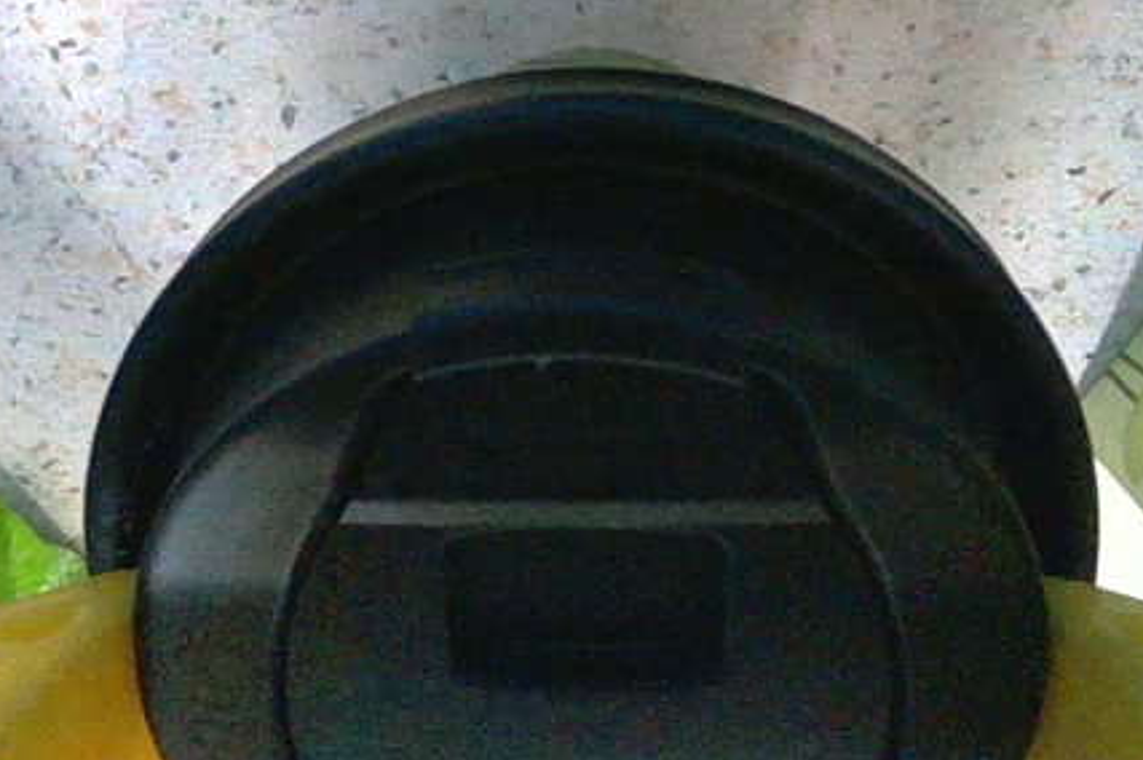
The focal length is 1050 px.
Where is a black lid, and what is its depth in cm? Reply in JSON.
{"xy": [592, 453], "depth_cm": 7.5}
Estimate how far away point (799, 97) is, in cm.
18.6
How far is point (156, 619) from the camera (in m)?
0.082
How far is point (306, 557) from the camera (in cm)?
7.8
